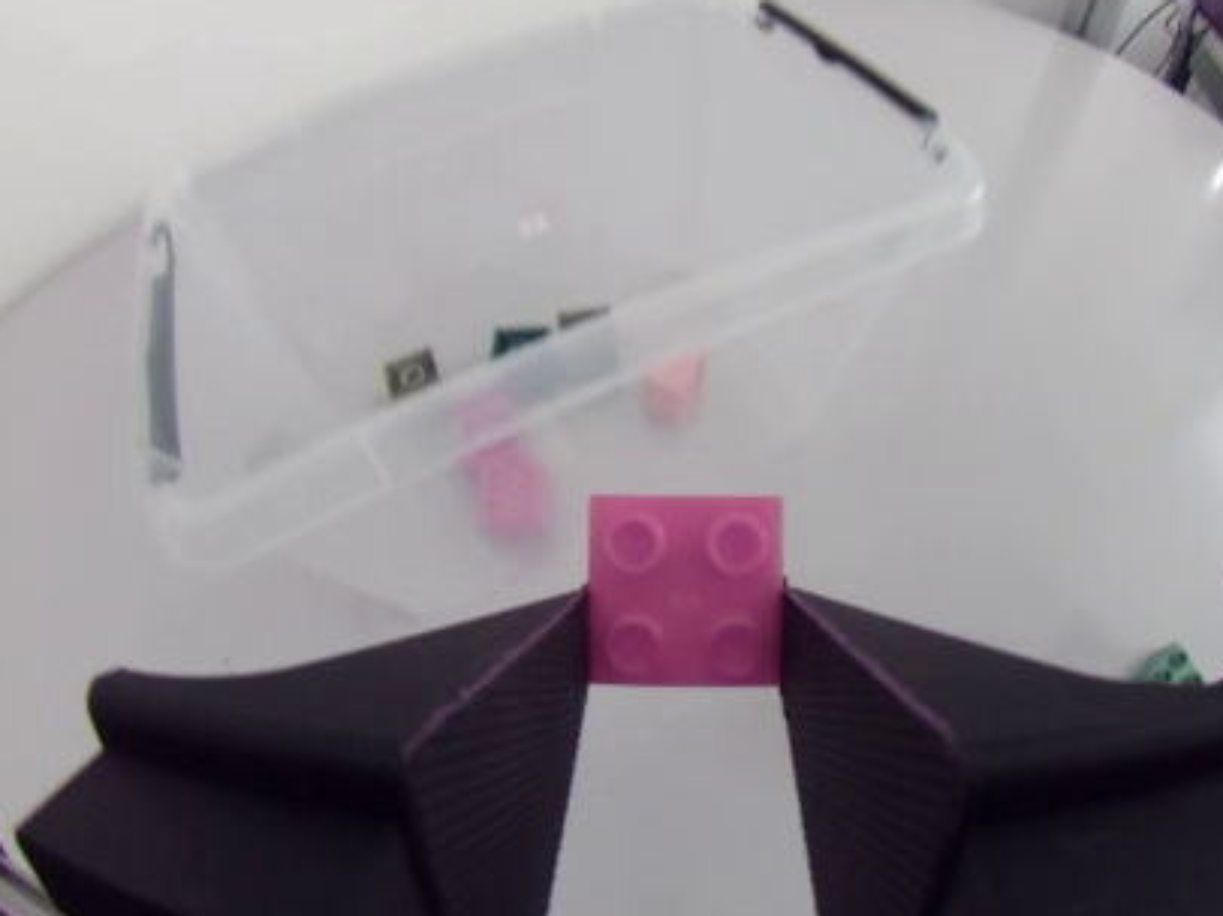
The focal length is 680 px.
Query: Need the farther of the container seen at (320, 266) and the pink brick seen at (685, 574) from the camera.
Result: container
